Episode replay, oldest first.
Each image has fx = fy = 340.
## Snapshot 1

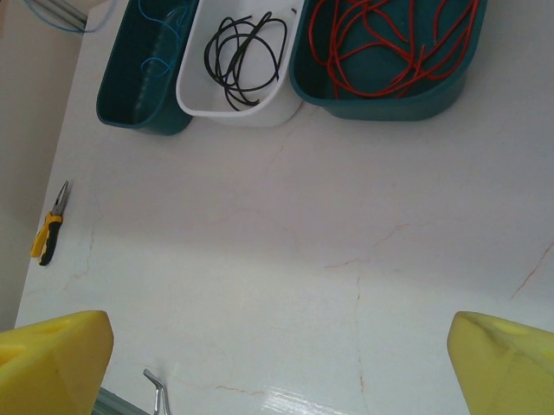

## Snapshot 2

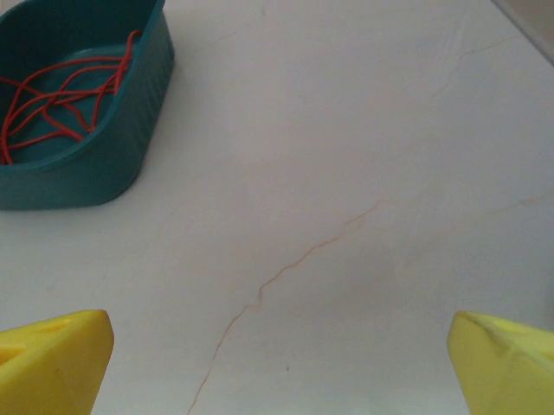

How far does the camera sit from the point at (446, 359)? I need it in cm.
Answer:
18.0
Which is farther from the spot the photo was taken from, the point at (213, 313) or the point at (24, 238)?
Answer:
point at (24, 238)
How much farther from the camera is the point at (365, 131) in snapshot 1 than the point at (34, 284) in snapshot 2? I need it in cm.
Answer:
11.9
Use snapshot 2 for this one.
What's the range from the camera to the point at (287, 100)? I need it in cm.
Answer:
30.9
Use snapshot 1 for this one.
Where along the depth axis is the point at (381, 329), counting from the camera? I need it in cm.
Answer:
30.8
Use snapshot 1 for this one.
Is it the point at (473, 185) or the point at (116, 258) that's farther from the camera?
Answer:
point at (116, 258)
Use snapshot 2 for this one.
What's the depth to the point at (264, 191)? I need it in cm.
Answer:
25.5
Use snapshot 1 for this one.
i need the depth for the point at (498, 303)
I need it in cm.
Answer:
26.7
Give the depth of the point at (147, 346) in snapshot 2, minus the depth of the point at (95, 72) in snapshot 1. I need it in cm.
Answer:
-47.2
